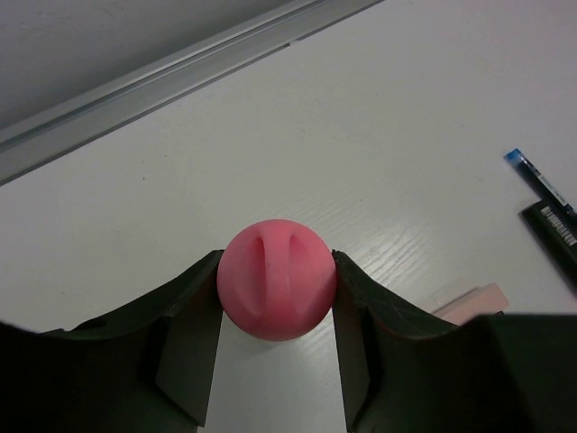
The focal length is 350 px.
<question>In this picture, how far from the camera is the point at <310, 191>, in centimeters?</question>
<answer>26.3 centimetres.</answer>
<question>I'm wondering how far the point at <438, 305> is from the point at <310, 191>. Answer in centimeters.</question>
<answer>About 12.2 centimetres.</answer>
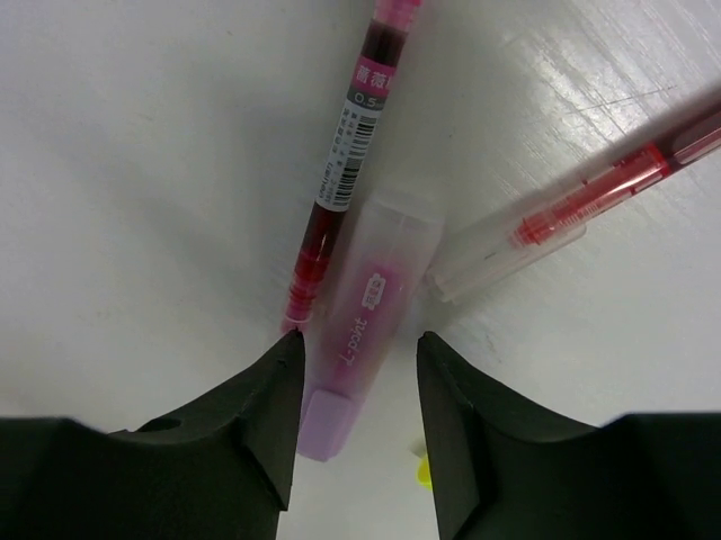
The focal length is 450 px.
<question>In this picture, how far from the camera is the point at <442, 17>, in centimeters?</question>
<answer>10.0 centimetres.</answer>
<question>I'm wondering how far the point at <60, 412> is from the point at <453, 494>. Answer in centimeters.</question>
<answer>About 22.1 centimetres.</answer>
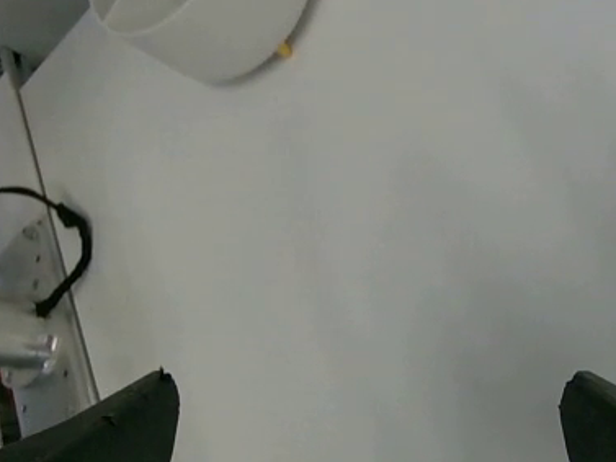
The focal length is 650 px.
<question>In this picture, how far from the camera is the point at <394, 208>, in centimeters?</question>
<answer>40.4 centimetres.</answer>
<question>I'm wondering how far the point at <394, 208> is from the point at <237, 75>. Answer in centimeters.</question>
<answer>About 17.1 centimetres.</answer>
